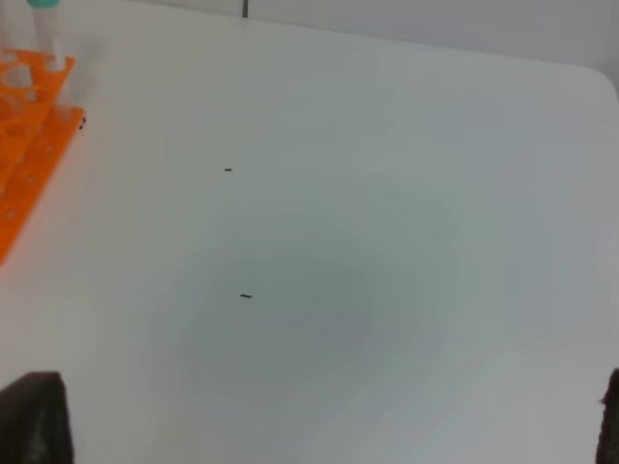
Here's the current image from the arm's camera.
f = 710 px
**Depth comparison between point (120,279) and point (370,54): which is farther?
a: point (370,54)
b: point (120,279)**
a

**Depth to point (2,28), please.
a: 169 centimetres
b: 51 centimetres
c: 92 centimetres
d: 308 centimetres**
b

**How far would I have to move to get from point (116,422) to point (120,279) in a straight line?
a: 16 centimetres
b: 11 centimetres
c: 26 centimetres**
b

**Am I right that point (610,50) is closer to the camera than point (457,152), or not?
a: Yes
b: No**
b

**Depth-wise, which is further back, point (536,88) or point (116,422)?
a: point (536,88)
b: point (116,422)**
a

